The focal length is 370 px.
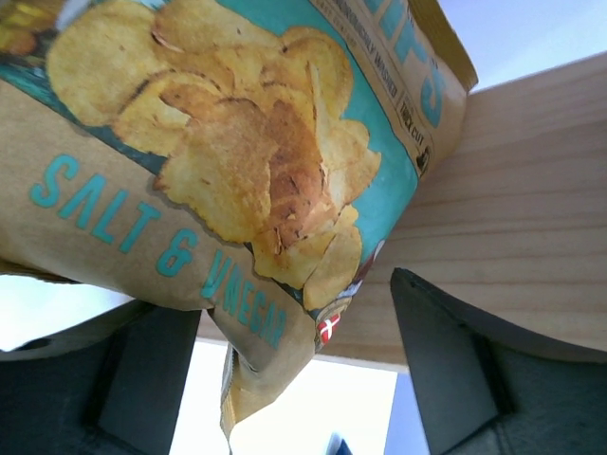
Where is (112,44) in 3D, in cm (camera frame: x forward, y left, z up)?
(9.3, 4.9, 4.7)

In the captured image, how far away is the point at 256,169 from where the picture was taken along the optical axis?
11.6cm

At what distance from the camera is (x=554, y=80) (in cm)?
22.7

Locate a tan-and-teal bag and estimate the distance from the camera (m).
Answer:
(237, 162), 0.111 m

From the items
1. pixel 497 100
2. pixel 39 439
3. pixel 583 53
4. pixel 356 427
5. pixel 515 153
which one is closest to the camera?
pixel 39 439

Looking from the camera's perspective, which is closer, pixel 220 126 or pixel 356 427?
pixel 220 126

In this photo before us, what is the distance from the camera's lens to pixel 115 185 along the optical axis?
0.092 m

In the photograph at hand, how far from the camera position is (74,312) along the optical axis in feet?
1.091

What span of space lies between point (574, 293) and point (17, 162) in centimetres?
19.6

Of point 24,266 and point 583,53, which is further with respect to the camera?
point 583,53

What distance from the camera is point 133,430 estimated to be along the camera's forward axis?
0.289 ft

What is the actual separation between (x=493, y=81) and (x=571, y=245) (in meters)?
0.301

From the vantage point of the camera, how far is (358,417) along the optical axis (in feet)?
2.203

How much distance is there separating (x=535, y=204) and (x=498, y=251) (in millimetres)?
32

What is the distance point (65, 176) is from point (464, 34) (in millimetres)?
398

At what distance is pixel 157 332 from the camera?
102mm

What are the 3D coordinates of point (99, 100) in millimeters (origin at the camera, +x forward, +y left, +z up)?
(90, 51, 32)

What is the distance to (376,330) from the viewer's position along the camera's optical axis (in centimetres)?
19.6
